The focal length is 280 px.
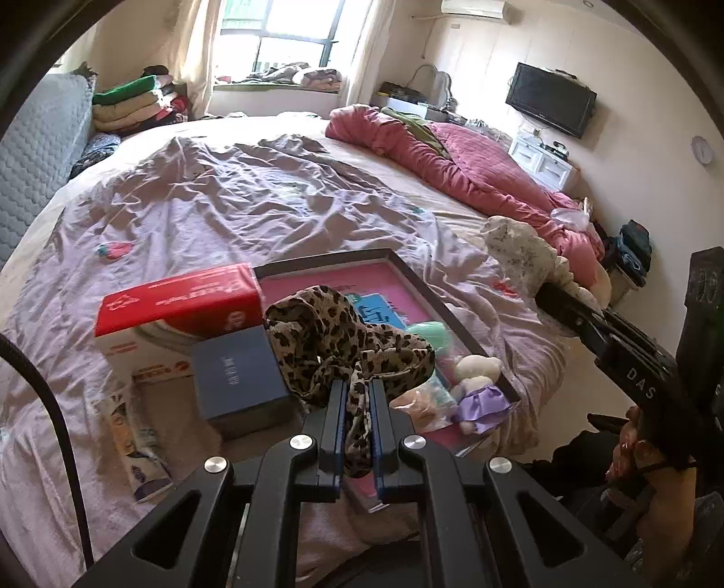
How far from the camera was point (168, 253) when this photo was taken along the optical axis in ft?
1.200

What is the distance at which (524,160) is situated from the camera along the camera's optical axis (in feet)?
5.436

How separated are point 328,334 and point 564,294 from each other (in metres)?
0.151

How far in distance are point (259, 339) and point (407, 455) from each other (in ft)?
0.636

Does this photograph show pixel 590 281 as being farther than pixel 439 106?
No

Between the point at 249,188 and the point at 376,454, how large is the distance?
25.27 inches

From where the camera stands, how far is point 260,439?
233 millimetres

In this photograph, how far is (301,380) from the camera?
0.114 m

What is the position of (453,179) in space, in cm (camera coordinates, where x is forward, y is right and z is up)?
(82.4, 32.1, 46.3)

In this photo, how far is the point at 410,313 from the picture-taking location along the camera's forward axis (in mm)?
387

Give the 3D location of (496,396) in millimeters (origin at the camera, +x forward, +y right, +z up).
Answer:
(261, 146, -85)

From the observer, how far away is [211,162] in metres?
0.602

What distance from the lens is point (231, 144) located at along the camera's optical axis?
2.487ft

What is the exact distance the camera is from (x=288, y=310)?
119 mm

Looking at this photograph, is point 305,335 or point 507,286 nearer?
point 305,335

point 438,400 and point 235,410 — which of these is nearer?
point 235,410

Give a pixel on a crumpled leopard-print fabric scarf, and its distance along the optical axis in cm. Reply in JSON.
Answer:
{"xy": [344, 348], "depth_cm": 13.0}

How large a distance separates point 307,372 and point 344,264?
31.4cm
